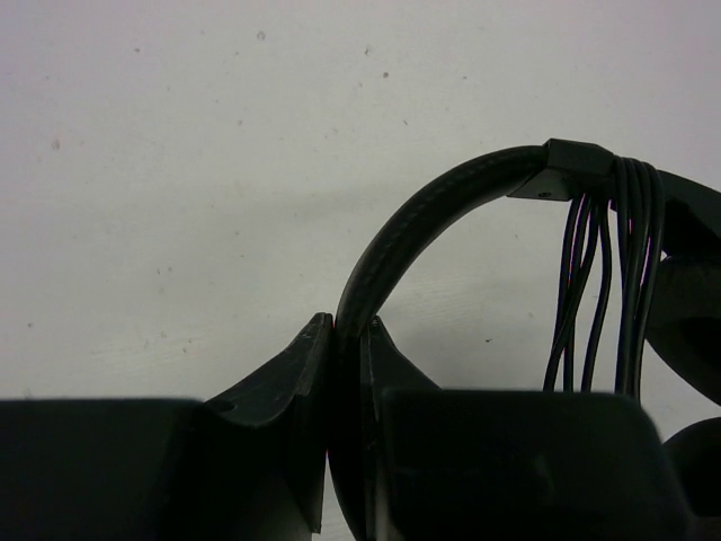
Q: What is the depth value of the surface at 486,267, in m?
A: It's roughly 0.344 meters from the lens.
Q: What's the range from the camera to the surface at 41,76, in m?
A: 0.332 meters, roughly.
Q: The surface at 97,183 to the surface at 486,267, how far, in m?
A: Somewhere around 0.298 meters.
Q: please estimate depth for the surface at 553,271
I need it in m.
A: The surface at 553,271 sits about 0.351 meters away.
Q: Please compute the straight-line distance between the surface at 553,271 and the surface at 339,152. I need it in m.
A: Straight line: 0.195 meters.
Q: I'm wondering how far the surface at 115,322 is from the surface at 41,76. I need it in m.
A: Roughly 0.203 meters.
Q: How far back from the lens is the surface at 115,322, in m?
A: 0.298 meters.
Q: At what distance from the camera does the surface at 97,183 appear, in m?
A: It's about 0.319 meters away.
